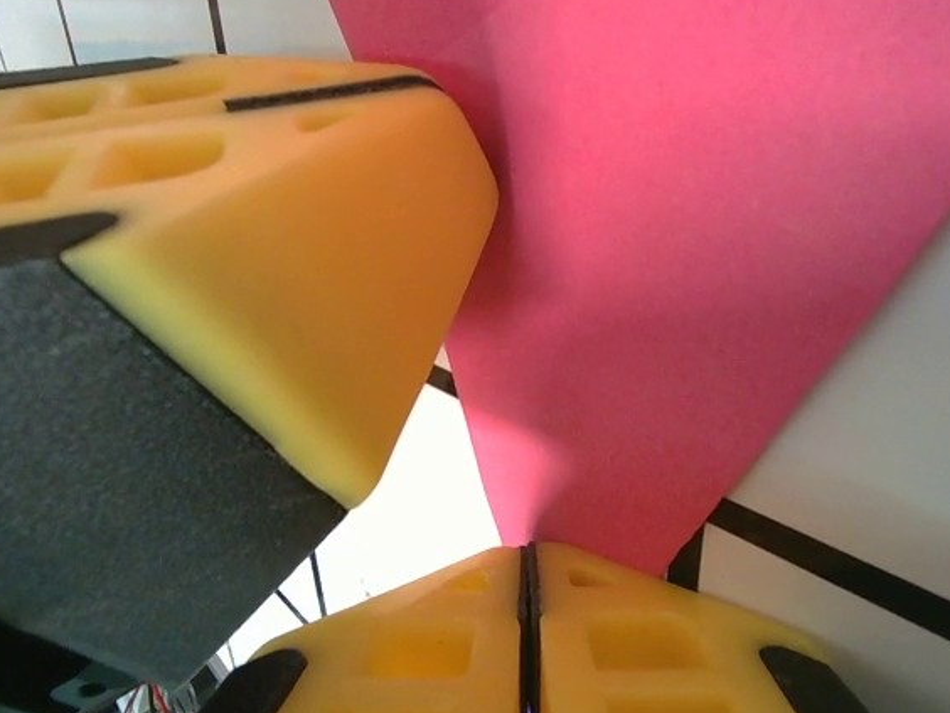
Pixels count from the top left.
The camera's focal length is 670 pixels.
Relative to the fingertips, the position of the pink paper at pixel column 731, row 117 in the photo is higher.
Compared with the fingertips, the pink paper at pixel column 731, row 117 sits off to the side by 1.6 centimetres right.
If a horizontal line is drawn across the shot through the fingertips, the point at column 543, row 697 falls below it.
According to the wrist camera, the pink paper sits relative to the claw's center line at 6.4 centimetres up.
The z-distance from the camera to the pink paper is 5.5 centimetres.
